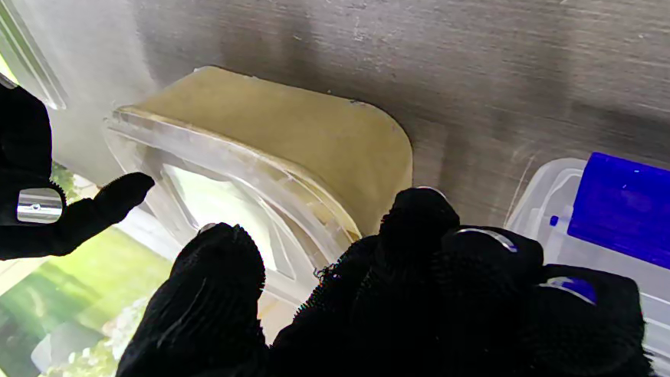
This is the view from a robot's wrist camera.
How much distance lies between point [118, 347] and point [379, 200], point to point? Answer in mm. Number only. 312
How much distance lies between point [385, 113] and point [509, 119], point to point? Answer in mm. Number only. 53
How much distance lies between point [140, 228] and point [600, 314], point to point? Answer in mm. Number only. 499
So which is further, point [140, 228] or point [509, 119]? point [140, 228]
For this image, is point [385, 113] less than 300 mm away from the camera? yes
Which has more distance from the camera: point [600, 314] or point [118, 347]? point [118, 347]
